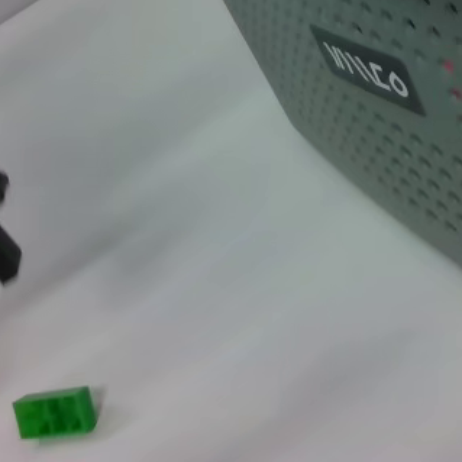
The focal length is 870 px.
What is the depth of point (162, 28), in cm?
60.8
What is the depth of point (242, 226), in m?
0.412
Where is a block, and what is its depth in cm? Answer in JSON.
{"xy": [55, 413], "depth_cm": 35.5}
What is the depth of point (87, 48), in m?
0.635
